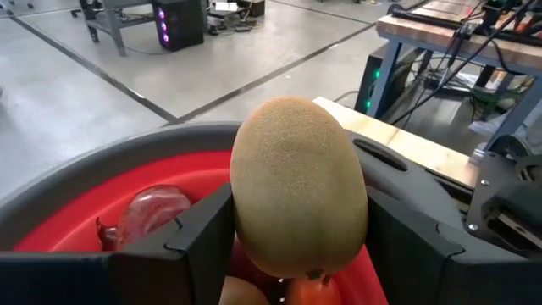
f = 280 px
### How wide is the brownish-green kiwi at pixel [298, 181], so I know how far to open the claw in metres? Roughly is fine. Tell me briefly.
Probably around 0.04 metres.

### Work out whether the brownish-green kiwi at pixel [298, 181] or the red bowl at pixel [102, 195] is the more distant one. Tell me briefly.
The red bowl lies farther out.

